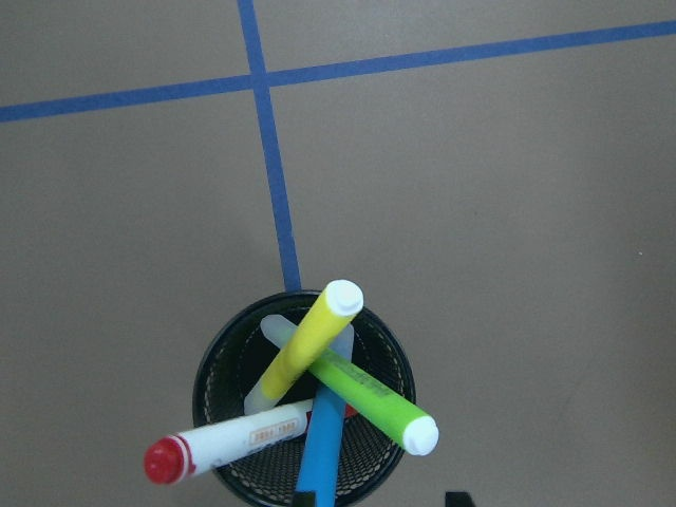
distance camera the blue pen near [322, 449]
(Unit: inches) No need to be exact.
That's 8 inches.
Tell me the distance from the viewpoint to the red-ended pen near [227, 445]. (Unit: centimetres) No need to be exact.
19 centimetres.
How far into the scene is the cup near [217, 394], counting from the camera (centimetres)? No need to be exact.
Maybe 25 centimetres.
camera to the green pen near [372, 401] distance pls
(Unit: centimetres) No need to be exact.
The green pen near [372, 401] sits about 19 centimetres away.
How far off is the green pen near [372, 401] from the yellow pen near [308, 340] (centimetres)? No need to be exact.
4 centimetres or so.
